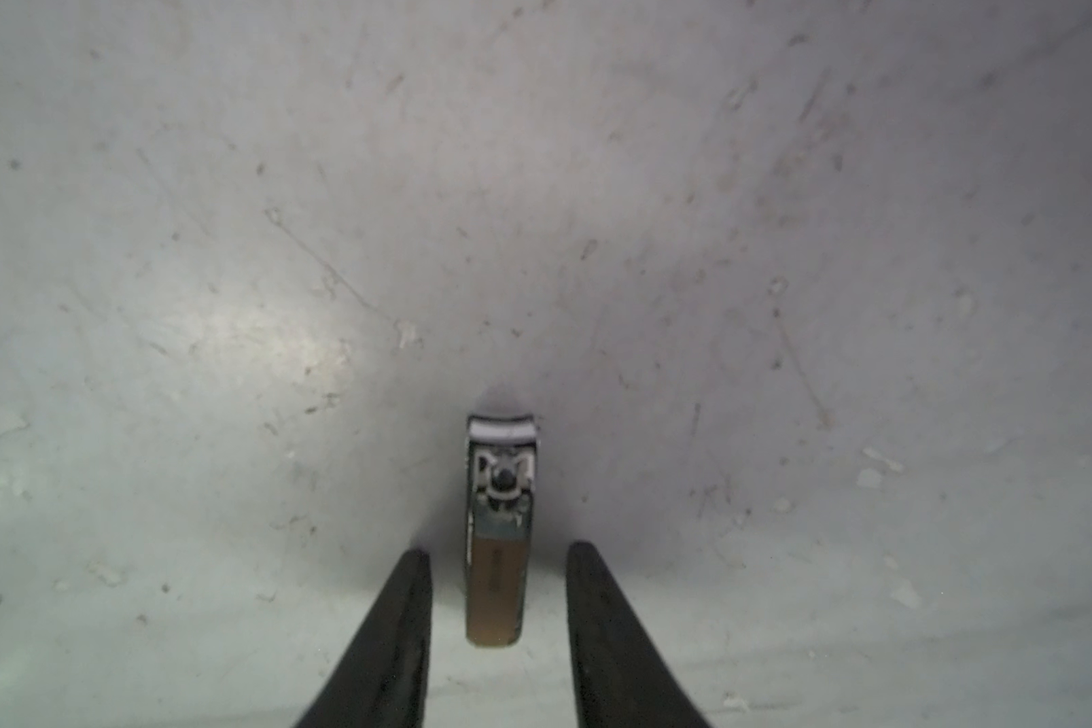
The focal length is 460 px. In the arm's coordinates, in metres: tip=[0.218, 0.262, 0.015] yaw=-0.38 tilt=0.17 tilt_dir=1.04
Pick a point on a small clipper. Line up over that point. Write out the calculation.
Small clipper: pixel (500, 440)
Going straight down, the gripper lands at: (497, 573)
Gap right in the image ≈ 0.001 m
Gap up in the image ≈ 0.033 m
Image right, in the arm's axes = (cos(yaw), sin(yaw)) = (cos(-0.38), sin(-0.38)) = (0.929, -0.371)
Image up, in the arm's axes = (-sin(yaw), cos(yaw)) = (0.371, 0.929)
Move = gap right × image right + gap up × image up = 0.001 × (0.929, -0.371) + 0.033 × (0.371, 0.929) = (0.013, 0.030) m
Target = tip + move = (0.218, 0.262) + (0.013, 0.030) = (0.231, 0.292) m
Length of the move = √(0.013² + 0.030²) = 0.033 m
Lined up before the move (within 0.02 m)? 0.033 ≥ 0.02, so no
